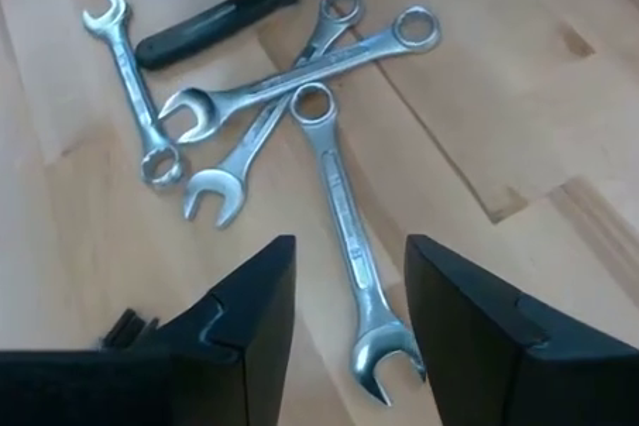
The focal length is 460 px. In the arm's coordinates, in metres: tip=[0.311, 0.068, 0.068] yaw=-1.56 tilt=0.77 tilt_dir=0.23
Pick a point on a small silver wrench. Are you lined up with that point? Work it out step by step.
Small silver wrench: pixel (385, 339)
Where the gripper would land if it went straight down: (392, 299)
Gap right in the picture ≈ -0.003 m
Gap up in the picture ≈ -0.015 m
Picture right, in the arm's axes = (cos(yaw), sin(yaw)) = (cos(-1.56), sin(-1.56)) = (0.011, -1.000)
Picture up, in the arm's axes = (-sin(yaw), cos(yaw)) = (1.000, 0.011)
Move = gap right × picture right + gap up × picture up = -0.003 × (0.011, -1.000) + (-0.015) × (1.000, 0.011) = (-0.015, 0.003) m
Target = tip + move = (0.311, 0.068) + (-0.015, 0.003) = (0.296, 0.071) m
Length of the move = √((-0.015)² + 0.003²) = 0.015 m
Lined up (within 0.02 m)? 0.015 < 0.02, so yes
